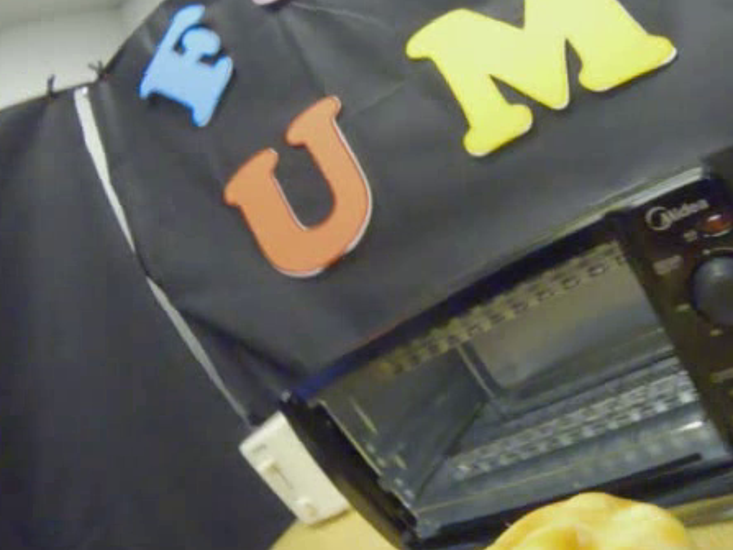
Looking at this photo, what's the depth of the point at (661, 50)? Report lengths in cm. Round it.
Around 61 cm

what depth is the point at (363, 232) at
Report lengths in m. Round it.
Around 0.92 m

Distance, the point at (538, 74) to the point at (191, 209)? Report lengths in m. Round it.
Around 0.77 m

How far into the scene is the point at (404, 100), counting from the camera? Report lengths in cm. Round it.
Around 84 cm

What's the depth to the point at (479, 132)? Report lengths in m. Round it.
Around 0.78 m

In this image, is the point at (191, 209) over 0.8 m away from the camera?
Yep

